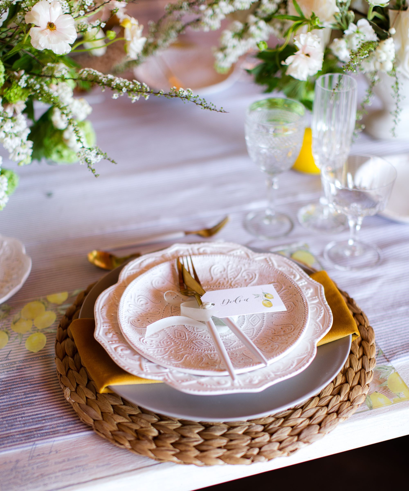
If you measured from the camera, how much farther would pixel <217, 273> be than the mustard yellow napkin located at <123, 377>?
0.144 m
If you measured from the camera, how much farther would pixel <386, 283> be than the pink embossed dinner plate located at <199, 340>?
0.192 m
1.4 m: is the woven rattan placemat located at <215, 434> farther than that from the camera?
No
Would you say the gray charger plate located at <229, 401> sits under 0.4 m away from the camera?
No
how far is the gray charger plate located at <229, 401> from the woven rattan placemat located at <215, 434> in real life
0.038 m
